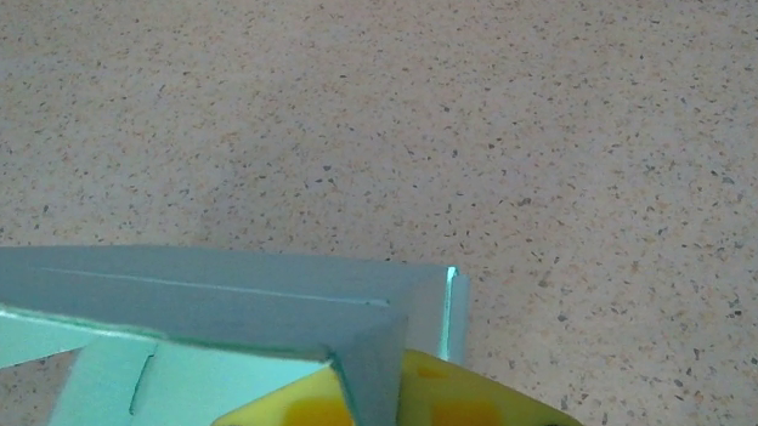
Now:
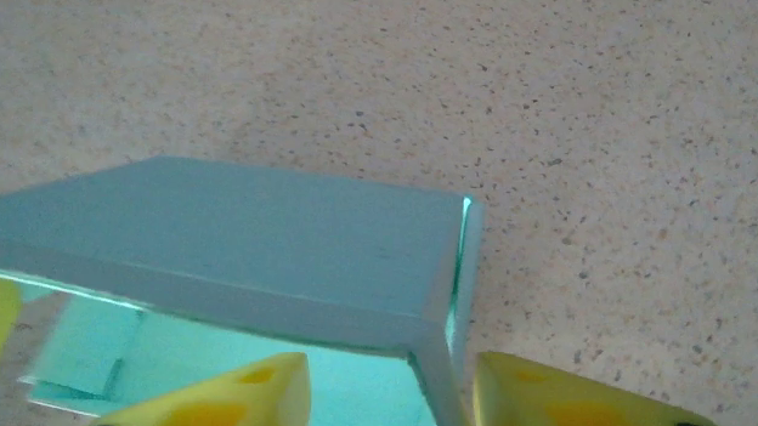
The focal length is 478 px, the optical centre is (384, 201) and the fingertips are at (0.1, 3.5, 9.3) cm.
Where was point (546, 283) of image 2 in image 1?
[526, 329]
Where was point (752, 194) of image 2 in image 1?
[716, 217]
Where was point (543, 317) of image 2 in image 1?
[527, 365]
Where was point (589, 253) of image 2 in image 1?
[566, 293]
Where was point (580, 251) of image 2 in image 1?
[557, 293]
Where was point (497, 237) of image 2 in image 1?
[475, 286]
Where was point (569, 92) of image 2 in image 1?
[531, 127]
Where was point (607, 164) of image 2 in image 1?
[576, 199]
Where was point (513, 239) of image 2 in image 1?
[490, 287]
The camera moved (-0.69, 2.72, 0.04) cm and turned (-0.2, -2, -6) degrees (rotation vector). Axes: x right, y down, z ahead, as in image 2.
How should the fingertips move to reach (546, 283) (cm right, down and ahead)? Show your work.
Match in image 1: (526, 329)
Lens distortion: small
Without the rotation = (526, 329) rotated by (0.2, 2, 6) degrees = (530, 344)
Parallax in y = 344 - 283 = 61 px
Pixels from centre = 344 - 201 = 143 px
Depth = (focal length * move down - pixels from centre * move ahead) / parallax = (478 * 2.72 - 143 * 0.04) / 61 = (1300.16 - 5.72) / 61 = 1294.44 / 61 = 21.2 cm
Right of the camera = (x - centre x) * depth / focal length = (546 - 384) * 21.2 / 478 = 7.2 cm
Down from the camera = (y - centre y) * depth / focal length = (283 - 201) * 21.2 / 478 = 3.6 cm
From the fingertips = (right, down, depth) - fingertips = (7.2, 3.6, 21.2) - (0.1, 3.5, 9.3) = (7.1, 0.1, 11.9) cm
Between the fingers? no
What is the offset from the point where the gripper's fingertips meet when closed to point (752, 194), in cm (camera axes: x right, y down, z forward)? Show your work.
Match in image 1: (716, 217)
Lens distortion: small
Without the rotation = (716, 217) rotated by (0.2, 2, 6) degrees = (738, 252)
Parallax in y = 252 - 194 = 58 px
Pixels from centre = 252 - 201 = 51 px
Depth = (focal length * move down - pixels from centre * move ahead) / parallax = (478 * 2.72 - 51 * 0.04) / 58 = (1300.16 - 2.04) / 58 = 1298.12 / 58 = 22.4 cm
Right of the camera: about 17.5 cm
Down from the camera: about -0.3 cm
From the fingertips = (right, down, depth) - fingertips = (17.5, -0.3, 22.4) - (0.1, 3.5, 9.3) = (17.4, -3.8, 13.1) cm
Between the fingers? no
